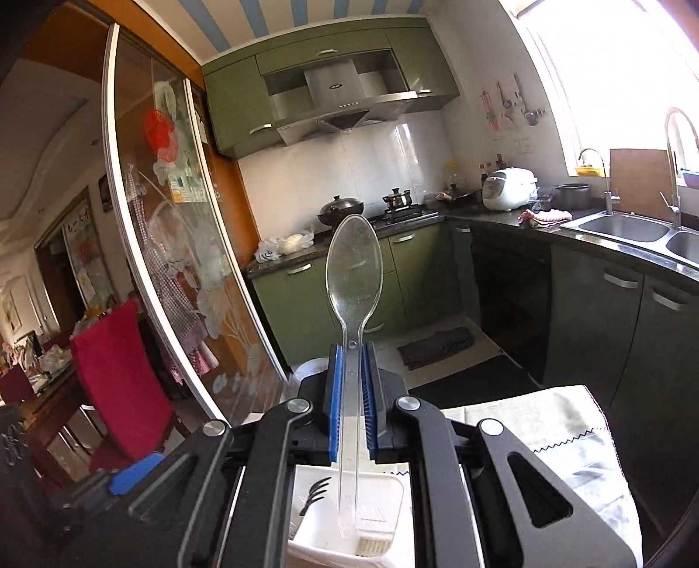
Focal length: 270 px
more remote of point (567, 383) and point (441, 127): Point (441, 127)
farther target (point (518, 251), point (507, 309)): Point (507, 309)
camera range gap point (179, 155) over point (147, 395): 0.157 metres
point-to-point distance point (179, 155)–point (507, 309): 1.750 metres
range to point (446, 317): 1.769 metres
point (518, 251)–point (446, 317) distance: 0.920 metres
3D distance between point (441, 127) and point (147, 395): 2.628 metres
